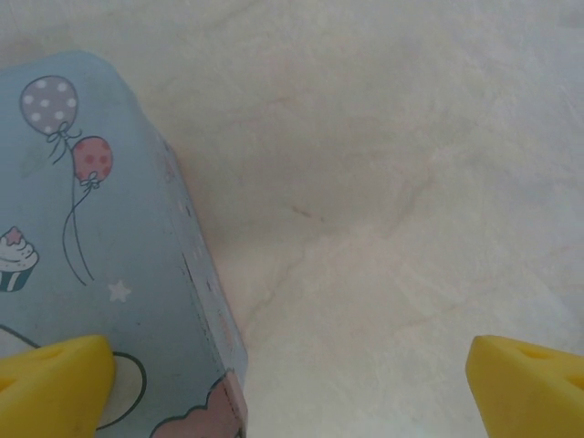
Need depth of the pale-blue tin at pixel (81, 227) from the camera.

93 mm.

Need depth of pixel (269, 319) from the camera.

170 mm.

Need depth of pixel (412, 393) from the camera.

171 mm.

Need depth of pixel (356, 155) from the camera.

181 mm.

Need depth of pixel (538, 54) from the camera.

192 mm.

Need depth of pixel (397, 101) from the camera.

185 mm.

